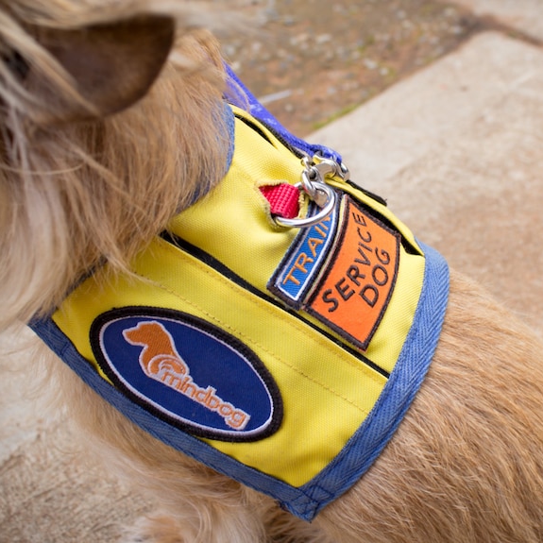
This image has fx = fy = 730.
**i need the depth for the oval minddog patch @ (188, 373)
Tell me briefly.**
Depth: 340 millimeters.

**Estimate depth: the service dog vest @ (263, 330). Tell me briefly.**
Around 336 millimeters.

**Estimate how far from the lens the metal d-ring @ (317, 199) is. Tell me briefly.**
Estimated at 361 millimeters.

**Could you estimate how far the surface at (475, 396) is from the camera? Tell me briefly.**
Close to 360 millimeters.

